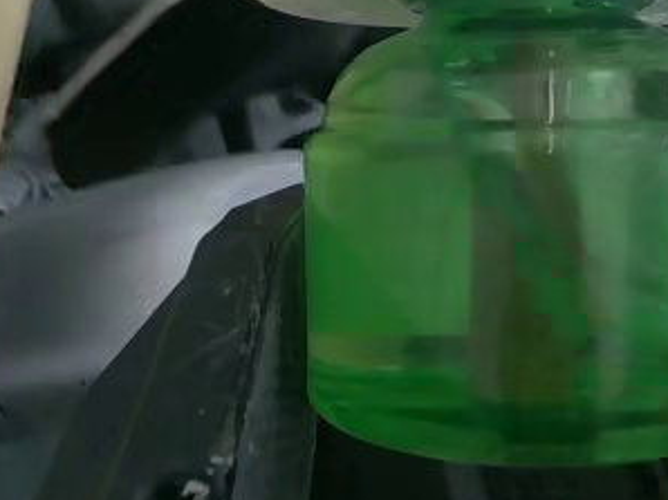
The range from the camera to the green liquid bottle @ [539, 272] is 0.07 meters.
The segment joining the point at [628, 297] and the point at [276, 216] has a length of 0.03 meters.
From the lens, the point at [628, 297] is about 0.07 meters away.
